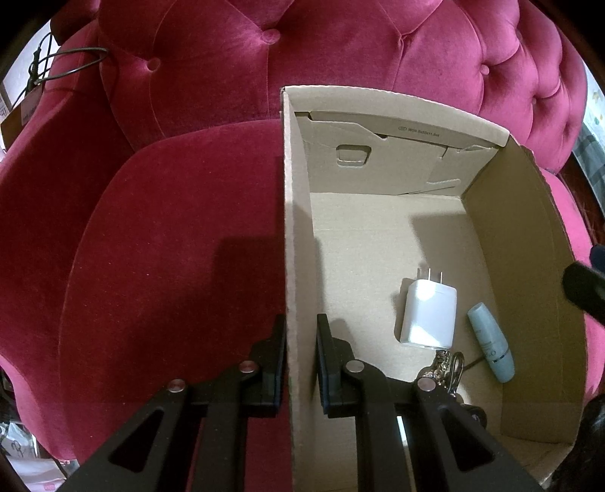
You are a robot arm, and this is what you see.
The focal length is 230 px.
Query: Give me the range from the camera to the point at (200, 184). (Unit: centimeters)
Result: About 24.2 centimeters.
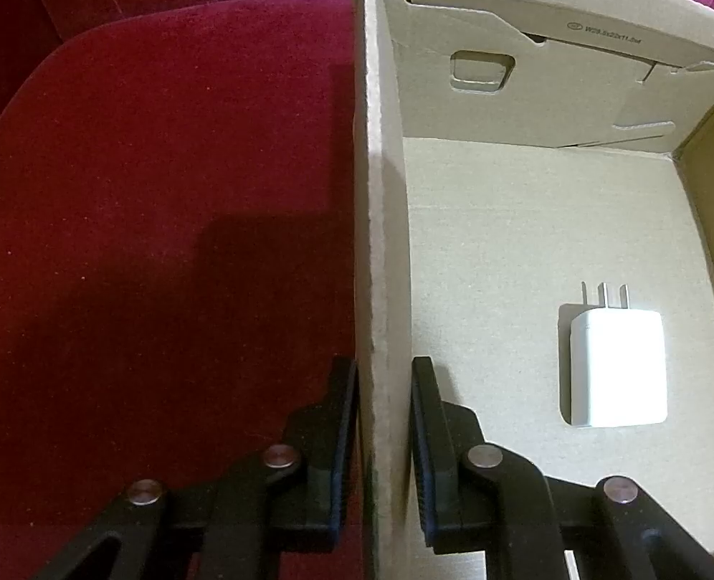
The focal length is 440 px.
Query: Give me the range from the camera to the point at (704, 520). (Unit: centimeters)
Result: About 15.2 centimeters.
